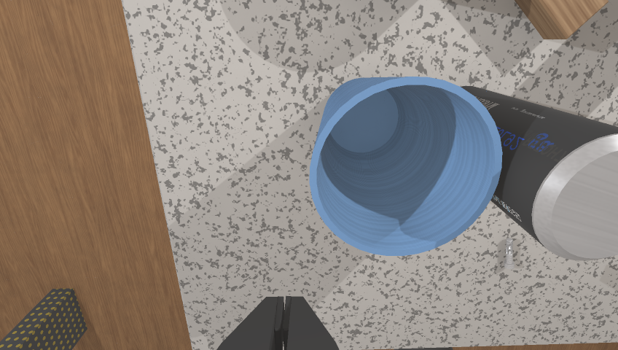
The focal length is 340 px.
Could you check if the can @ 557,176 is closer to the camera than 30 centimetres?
yep

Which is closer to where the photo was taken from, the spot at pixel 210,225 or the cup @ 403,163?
cup @ 403,163

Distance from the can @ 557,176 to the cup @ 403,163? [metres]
0.099

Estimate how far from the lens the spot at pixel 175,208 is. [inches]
10.6

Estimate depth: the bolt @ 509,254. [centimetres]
28.5

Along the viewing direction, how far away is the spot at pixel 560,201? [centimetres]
12.2

